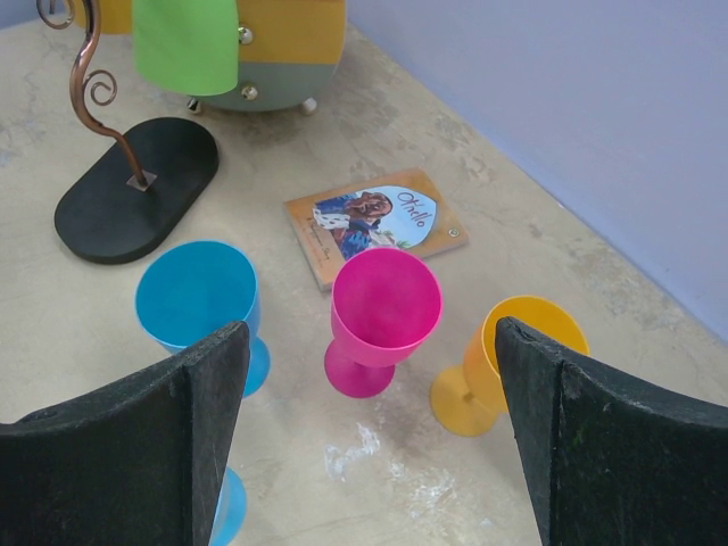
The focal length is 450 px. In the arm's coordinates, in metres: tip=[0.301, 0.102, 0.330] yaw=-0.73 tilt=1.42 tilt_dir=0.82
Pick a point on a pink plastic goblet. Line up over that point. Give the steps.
Pink plastic goblet: at (385, 292)
Going straight down, the gripper lands at: (321, 461)
Gap right in the picture ≈ 0.042 m
Gap up in the picture ≈ 0.122 m
Picture right, in the arm's axes = (cos(yaw), sin(yaw)) = (cos(-0.73), sin(-0.73)) = (0.745, -0.667)
Picture up, in the arm's axes = (-sin(yaw), cos(yaw)) = (0.667, 0.745)
Move = gap right × picture right + gap up × picture up = 0.042 × (0.745, -0.667) + 0.122 × (0.667, 0.745) = (0.113, 0.063) m
Goal = tip + move = (0.301, 0.102) + (0.113, 0.063) = (0.414, 0.165) m
Distance to move = √(0.113² + 0.063²) = 0.129 m
Lined up before the move (within 0.02 m)? 0.129 ≥ 0.02, so no
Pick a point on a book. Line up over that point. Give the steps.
Book: at (398, 209)
Going straight down, the gripper lands at: (321, 461)
Gap right in the picture ≈ 0.080 m
Gap up in the picture ≈ 0.300 m
Picture right, in the arm's axes = (cos(yaw), sin(yaw)) = (cos(-0.73), sin(-0.73)) = (0.745, -0.667)
Picture up, in the arm's axes = (-sin(yaw), cos(yaw)) = (0.667, 0.745)
Move = gap right × picture right + gap up × picture up = 0.080 × (0.745, -0.667) + 0.300 × (0.667, 0.745) = (0.260, 0.170) m
Goal = tip + move = (0.301, 0.102) + (0.260, 0.170) = (0.561, 0.272) m
Distance to move = √(0.260² + 0.170²) = 0.311 m
Lined up before the move (within 0.02 m)? 0.311 ≥ 0.02, so no
